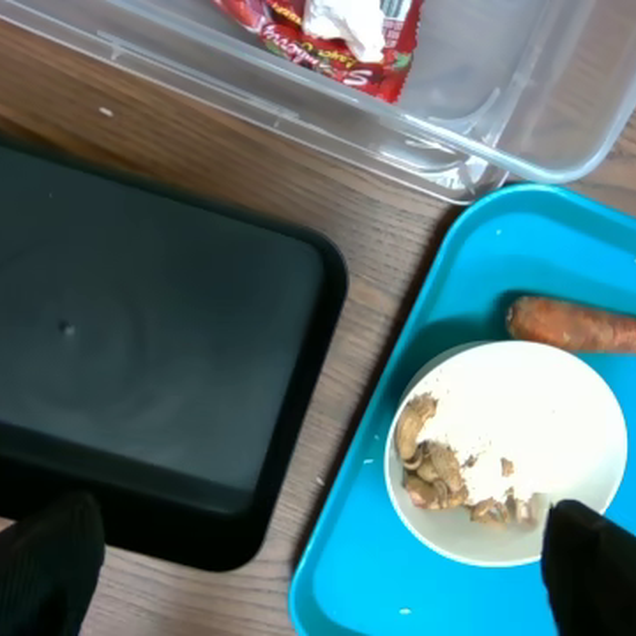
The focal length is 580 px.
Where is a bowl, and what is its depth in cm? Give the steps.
Location: (509, 449)
Edge pixels: (386, 454), (626, 454)
Span in pixels = 626 - 386 = 240 px
Real span ≈ 11.8 cm
Distance = focal length * real span / span in pixels = 580 * 11.8 / 240 = 28.5 cm
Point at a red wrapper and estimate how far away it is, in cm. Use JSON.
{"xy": [384, 73], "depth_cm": 25.4}
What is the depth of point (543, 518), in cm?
30.6
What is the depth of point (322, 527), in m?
0.327
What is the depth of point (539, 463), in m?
0.310
